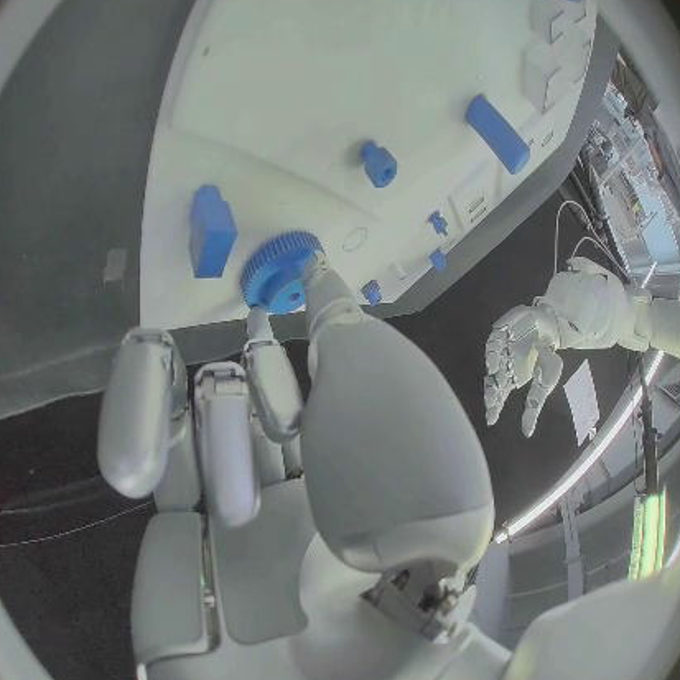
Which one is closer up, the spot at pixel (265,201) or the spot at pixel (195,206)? The spot at pixel (195,206).
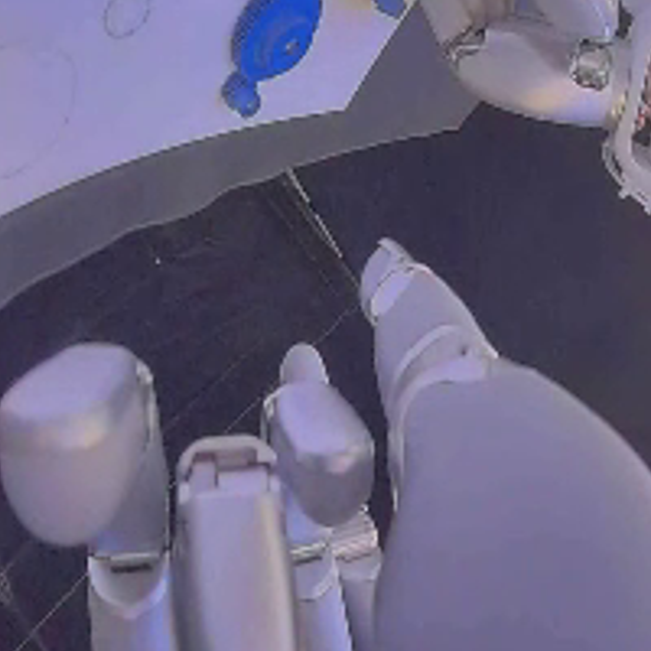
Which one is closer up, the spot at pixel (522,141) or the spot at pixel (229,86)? The spot at pixel (229,86).
